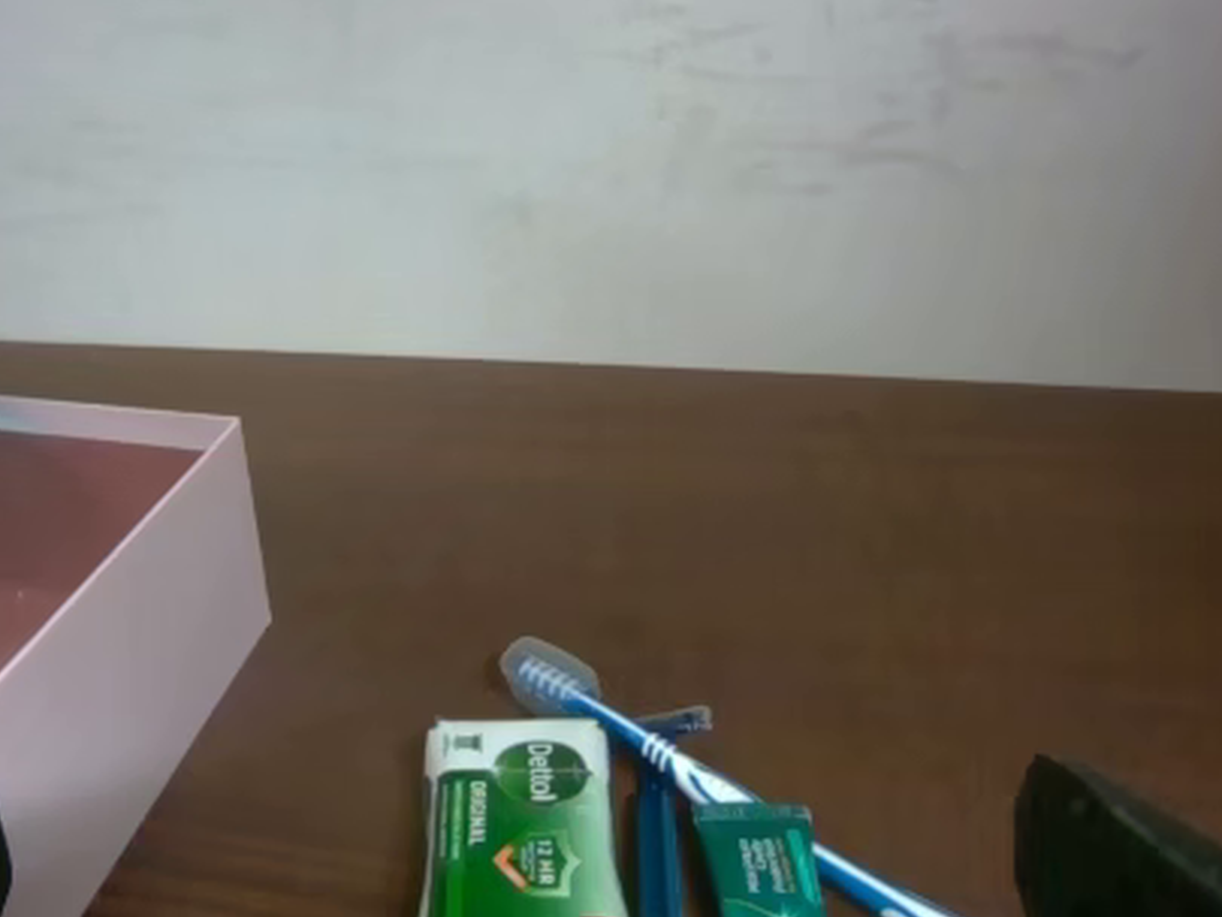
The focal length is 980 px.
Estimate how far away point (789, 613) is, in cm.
40.0
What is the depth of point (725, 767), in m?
0.327
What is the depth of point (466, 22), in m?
0.543
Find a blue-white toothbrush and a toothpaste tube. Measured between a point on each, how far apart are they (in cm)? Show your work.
Blue-white toothbrush: at (553, 683), depth ≈ 33.3 cm
Toothpaste tube: at (755, 834), depth ≈ 28.0 cm
Offset in the image plane ≈ 6.3 cm
Depth offset = 33.3 - 28.0 = 5.3 cm
Total distance = sqrt(offset in the image plane^2 + depth offset^2) = sqrt(6.3^2 + 5.3^2) = 8.2 cm
